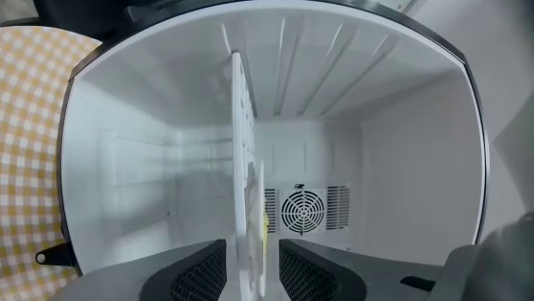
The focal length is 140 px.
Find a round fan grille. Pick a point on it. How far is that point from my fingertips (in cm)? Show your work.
Where the fingertips would meet: at (260, 235), depth ≈ 11.0 cm
Round fan grille: at (303, 207), depth ≈ 24.9 cm
Forward = object depth − fingertip depth = 24.9 − 11.0 = 13.9 cm
Right of the fingertips ≈ 8.9 cm
Down from the fingertips ≈ 1.6 cm
Straight-line distance = √(forward² + right² + down²) = √(13.9² + 8.9² + 1.6²) = 16.6 cm
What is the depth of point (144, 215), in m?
0.188
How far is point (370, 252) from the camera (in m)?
0.206
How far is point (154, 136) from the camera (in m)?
0.214
